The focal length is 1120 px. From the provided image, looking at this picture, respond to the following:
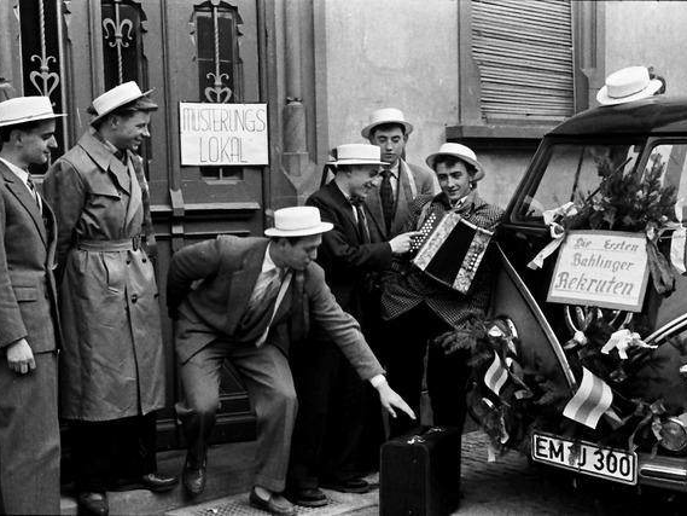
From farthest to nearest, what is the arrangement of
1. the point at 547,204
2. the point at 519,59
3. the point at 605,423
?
the point at 519,59 > the point at 547,204 > the point at 605,423

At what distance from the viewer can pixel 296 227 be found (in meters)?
5.42

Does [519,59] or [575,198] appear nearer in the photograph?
[575,198]

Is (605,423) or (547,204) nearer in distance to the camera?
(605,423)

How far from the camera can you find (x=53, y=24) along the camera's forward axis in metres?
6.29

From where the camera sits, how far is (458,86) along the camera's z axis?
27.8ft

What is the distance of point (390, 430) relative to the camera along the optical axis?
6670 millimetres

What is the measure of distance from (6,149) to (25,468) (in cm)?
142

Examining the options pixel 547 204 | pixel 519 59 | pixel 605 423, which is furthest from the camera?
pixel 519 59

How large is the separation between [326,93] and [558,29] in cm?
291

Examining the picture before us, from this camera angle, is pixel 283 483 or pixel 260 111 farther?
pixel 260 111

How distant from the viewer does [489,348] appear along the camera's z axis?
569 centimetres

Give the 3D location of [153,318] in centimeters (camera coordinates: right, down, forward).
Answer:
(-96, 30, 564)

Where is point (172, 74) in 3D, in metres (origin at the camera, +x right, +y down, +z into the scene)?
(-1.03, -1.11, 6.74)

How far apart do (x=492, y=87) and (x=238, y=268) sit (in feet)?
13.1

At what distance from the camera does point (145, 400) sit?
5.52 m

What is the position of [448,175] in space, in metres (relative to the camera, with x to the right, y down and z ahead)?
(0.59, -0.46, 6.30)

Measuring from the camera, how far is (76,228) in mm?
5404

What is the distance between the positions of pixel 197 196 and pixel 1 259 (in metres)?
2.20

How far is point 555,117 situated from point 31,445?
234 inches

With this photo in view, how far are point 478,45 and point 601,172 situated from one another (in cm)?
331

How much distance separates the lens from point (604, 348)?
206 inches

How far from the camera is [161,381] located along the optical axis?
5.66m
